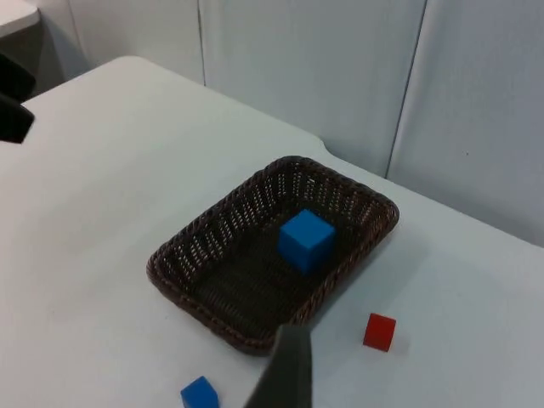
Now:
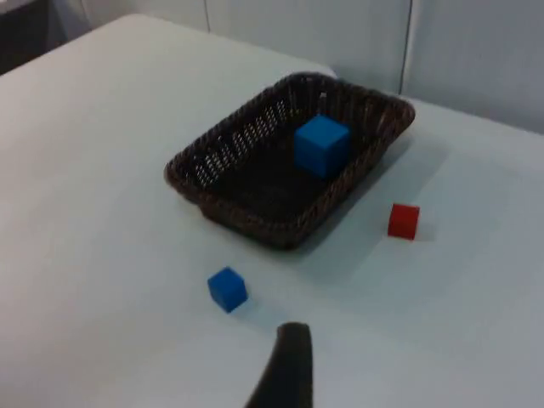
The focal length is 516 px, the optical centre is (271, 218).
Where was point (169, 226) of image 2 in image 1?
[148, 315]
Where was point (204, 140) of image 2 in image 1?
[190, 229]
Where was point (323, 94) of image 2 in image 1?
[311, 180]
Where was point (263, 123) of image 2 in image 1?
[249, 208]
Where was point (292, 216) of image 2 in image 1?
[272, 315]
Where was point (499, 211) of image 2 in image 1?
[473, 324]
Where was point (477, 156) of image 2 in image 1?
[456, 258]
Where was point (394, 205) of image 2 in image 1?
[372, 314]
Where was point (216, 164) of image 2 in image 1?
[200, 252]
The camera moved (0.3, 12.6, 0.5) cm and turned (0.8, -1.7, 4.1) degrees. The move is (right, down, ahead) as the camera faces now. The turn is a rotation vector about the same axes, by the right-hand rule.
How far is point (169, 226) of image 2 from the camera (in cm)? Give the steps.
In image 1: (148, 315)
Lens distortion: small
With the camera's turn undone = (148, 315) rotated by (-0.8, 1.7, -4.1) degrees = (171, 330)
Disparity in y = 330 - 226 = 104 px
Pixels from centre = 330 - 218 = 112 px
Depth = (focal length * move down - pixels from centre * move ahead) / disparity = (516 * 12.6 - 112 * 0.5) / 104 = (6501.6 - 56) / 104 = 6445.6 / 104 = 62.0 cm
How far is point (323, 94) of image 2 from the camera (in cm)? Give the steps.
In image 1: (311, 180)
Lens distortion: small
With the camera's turn undone = (311, 180) rotated by (-0.8, 1.7, -4.1) degrees = (324, 184)
Disparity in y = 184 - 94 = 90 px
Pixels from centre = 184 - 218 = -34 px
Depth = (focal length * move down - pixels from centre * move ahead) / disparity = (516 * 12.6 - (-34) * 0.5) / 90 = (6501.6 - (-17)) / 90 = 6518.6 / 90 = 72.4 cm
